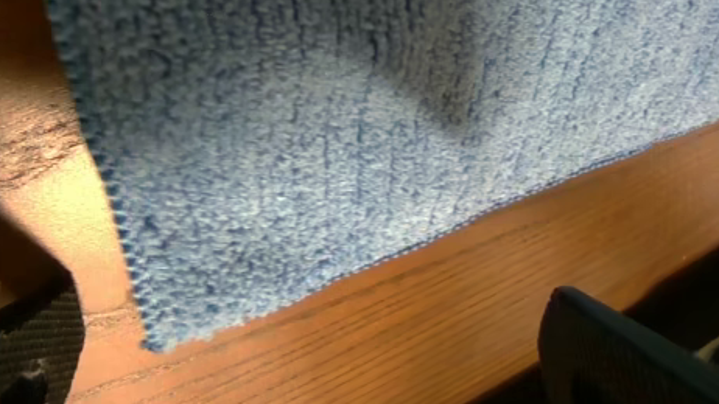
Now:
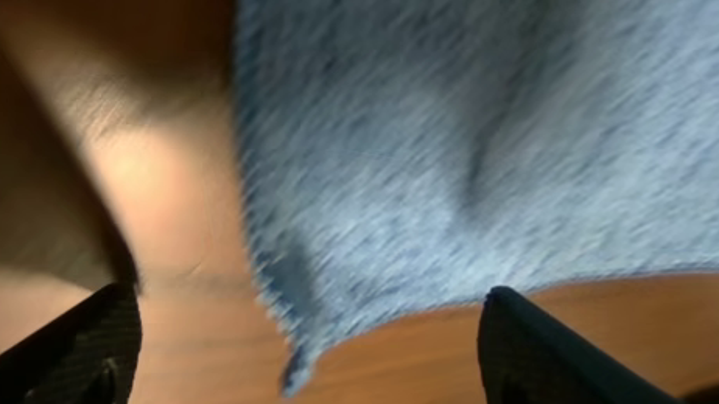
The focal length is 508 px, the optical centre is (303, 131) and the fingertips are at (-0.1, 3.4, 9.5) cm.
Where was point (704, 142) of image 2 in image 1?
[583, 50]
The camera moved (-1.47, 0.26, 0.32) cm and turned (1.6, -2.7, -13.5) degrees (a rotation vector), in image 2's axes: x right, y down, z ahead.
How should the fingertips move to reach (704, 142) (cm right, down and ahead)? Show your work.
Same point in image 1: (583, 50)
Lens distortion: small
With the camera's turn undone = (583, 50) rotated by (-1.6, 2.7, 13.5) degrees = (624, 134)
Parallax in x = 624 - 704 = -80 px
Pixels from centre = 624 - 303 = 321 px
Depth = (focal length × move right - pixels from centre × move ahead) / parallax = (508 × (-1.47) - 321 × 0.32) / (-80) = (-746.76 - 102.72) / (-80) = -849.48 / (-80) = 10.6 cm
Right of the camera = (x - centre x) × depth / focal length = (704 - 303) × 10.6 / 508 = 8.4 cm
Down from the camera = (y - centre y) × depth / focal length = (142 - 131) × 10.6 / 508 = 0.2 cm
Offset = (right, down, depth) - fingertips = (8.4, 0.2, 10.6) - (-0.1, 3.4, 9.5) = (8.5, -3.2, 1.1) cm
If I closed now, would that point be between the fingertips? no
